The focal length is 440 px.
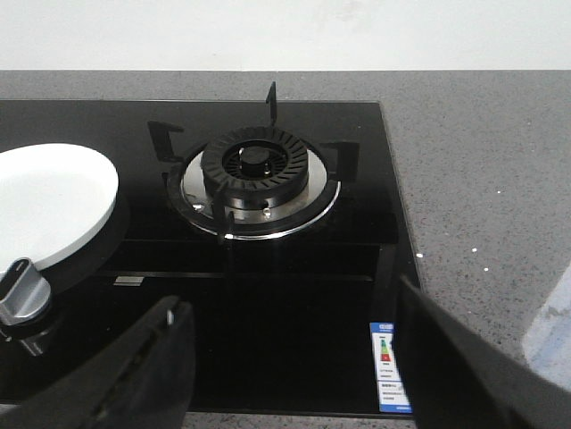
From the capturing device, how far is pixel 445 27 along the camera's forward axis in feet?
2.063

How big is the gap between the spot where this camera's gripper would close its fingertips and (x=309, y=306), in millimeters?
240

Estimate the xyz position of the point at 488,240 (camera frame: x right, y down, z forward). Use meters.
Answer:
(0.188, 0.034, 0.405)

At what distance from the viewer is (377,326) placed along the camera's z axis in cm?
33.5

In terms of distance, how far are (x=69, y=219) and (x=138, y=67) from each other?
0.344m

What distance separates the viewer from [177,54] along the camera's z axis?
0.671 meters

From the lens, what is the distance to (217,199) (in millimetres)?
403

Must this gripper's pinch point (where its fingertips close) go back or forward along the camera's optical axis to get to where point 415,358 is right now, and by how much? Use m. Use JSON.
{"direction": "back", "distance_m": 0.018}

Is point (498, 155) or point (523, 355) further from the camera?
point (498, 155)

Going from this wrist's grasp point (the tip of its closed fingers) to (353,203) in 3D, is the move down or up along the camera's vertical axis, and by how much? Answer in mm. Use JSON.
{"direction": "up", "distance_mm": 33}

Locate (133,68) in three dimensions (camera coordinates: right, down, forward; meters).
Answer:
(-0.232, -0.210, 0.686)

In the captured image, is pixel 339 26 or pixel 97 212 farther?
pixel 339 26

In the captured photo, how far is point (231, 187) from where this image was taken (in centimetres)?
41.2

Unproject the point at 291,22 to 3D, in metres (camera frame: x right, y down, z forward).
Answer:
(0.012, -0.260, 0.634)

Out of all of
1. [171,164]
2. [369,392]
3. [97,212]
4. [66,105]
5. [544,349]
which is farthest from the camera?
[66,105]

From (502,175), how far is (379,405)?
29.7 cm

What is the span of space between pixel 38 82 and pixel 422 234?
585 millimetres

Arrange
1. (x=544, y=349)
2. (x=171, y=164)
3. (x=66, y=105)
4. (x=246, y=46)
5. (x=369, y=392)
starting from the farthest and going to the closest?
1. (x=246, y=46)
2. (x=66, y=105)
3. (x=171, y=164)
4. (x=544, y=349)
5. (x=369, y=392)

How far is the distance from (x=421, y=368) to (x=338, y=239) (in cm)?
30.7

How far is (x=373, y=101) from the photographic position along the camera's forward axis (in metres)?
0.591

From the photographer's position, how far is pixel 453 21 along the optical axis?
62.3 centimetres

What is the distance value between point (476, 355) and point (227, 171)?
0.373 metres

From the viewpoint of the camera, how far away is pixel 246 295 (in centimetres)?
36.0

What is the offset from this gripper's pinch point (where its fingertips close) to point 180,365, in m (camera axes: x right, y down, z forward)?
(-0.027, 0.006, -0.012)

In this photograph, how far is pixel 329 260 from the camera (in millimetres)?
384

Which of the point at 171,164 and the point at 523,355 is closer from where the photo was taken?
the point at 523,355
